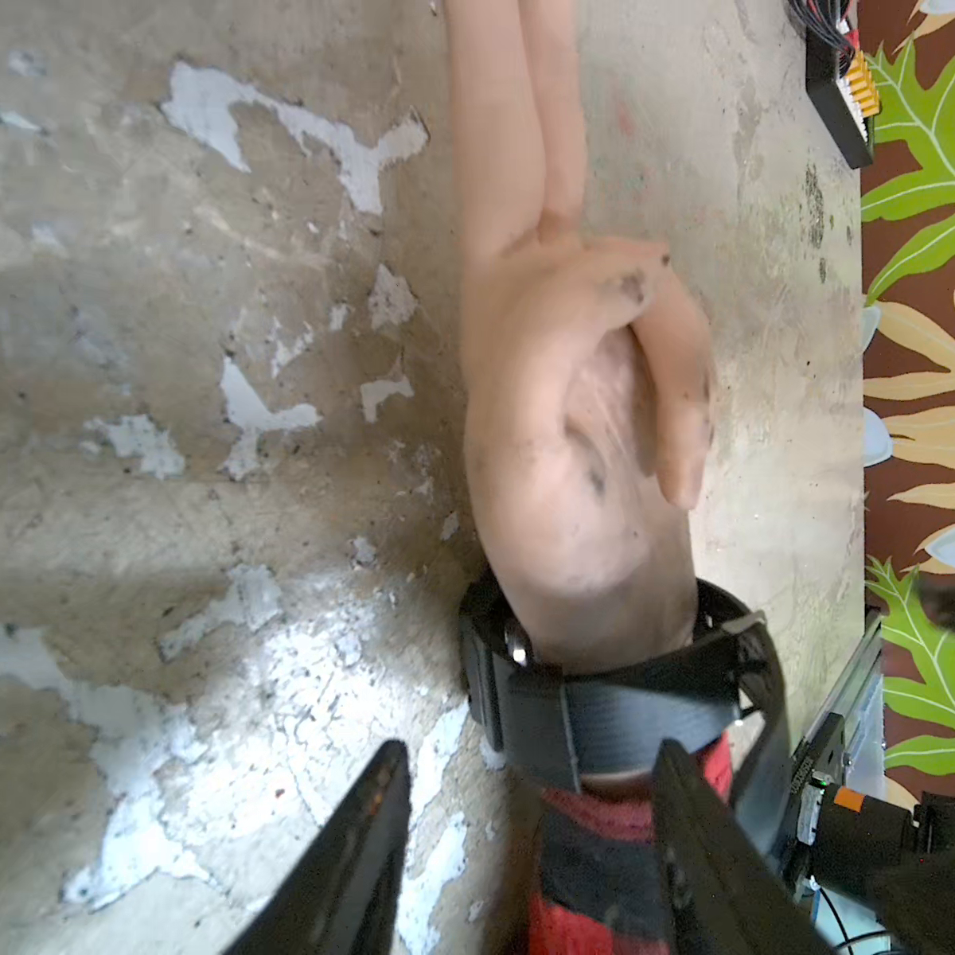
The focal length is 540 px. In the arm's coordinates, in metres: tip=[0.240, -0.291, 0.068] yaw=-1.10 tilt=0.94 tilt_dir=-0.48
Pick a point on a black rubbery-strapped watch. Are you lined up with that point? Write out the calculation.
Black rubbery-strapped watch: at (571, 727)
Where the gripper would land, going straight down: (363, 689)
Offset right in the image ≈ 0.021 m
Offset up in the image ≈ -0.001 m
Image right, in the arm's axes = (cos(yaw), sin(yaw)) = (cos(-1.10), sin(-1.10)) = (0.454, -0.891)
Image up, in the arm's axes = (-sin(yaw), cos(yaw)) = (0.891, 0.454)
Move = offset right × image right + offset up × image up = 0.021 × (0.454, -0.891) + (-0.001) × (0.891, 0.454) = (0.009, -0.019) m
Target = tip + move = (0.240, -0.291) + (0.009, -0.019) = (0.249, -0.310) m
Length of the move = √(0.009² + (-0.019)²) = 0.021 m
Lined up (within 0.02 m)? 0.021 ≥ 0.02, so no
